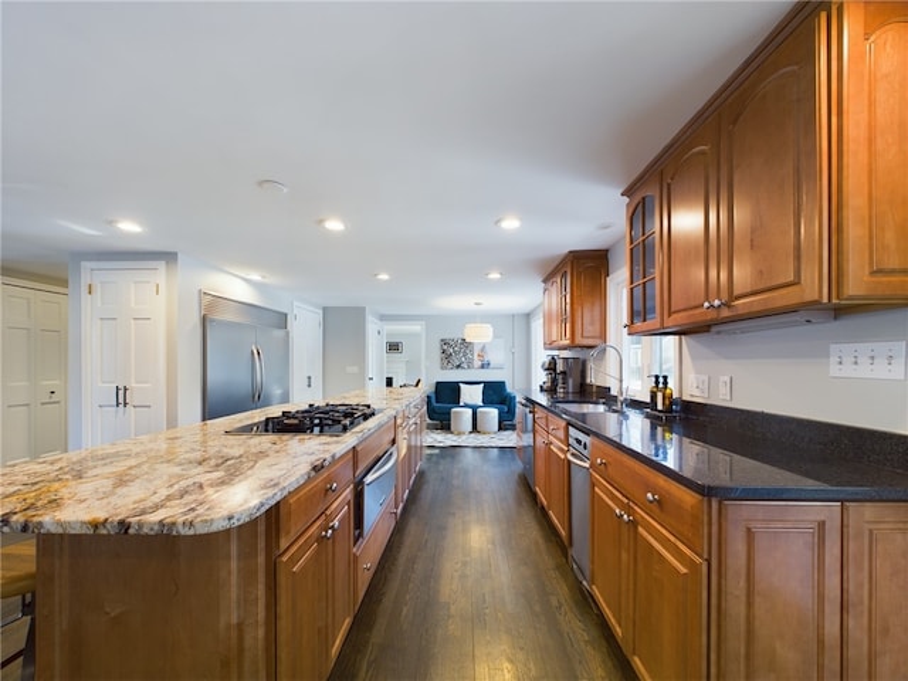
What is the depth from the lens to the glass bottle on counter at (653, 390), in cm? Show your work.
Edge pixels: (653, 374), (654, 411)
True size across the line of sight ≈ 22.5 cm
Apparent size = √((654 − 653)² + (411 − 374)²) = 37 px
Focal length ≈ 400 px
Distance from the camera = focal length × true size / apparent size = 400 × 22.5 / 37 = 243.2 cm
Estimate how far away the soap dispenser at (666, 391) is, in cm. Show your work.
Edge pixels: (664, 374), (666, 412)
True size across the line of sight ≈ 22.1 cm
Apparent size = √((666 − 664)² + (412 − 374)²) = 38 px
Distance from the camera = focal length × true size / apparent size = 400 × 22.1 / 38 = 232.6 cm
